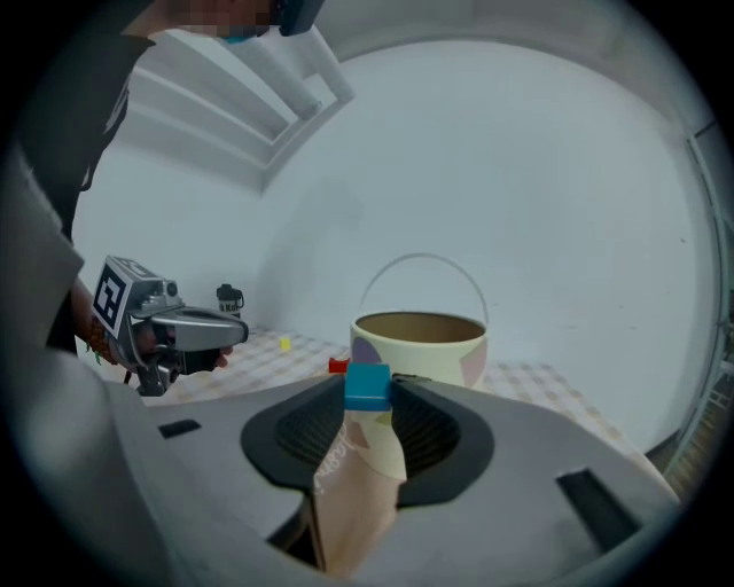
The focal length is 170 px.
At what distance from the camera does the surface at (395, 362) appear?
14.4 centimetres
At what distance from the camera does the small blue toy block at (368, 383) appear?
10.8 centimetres
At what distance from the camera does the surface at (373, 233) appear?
55.8 centimetres
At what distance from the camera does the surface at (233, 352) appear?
45.6 centimetres
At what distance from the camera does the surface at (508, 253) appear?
41.5 centimetres
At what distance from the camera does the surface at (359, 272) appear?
57.8 centimetres
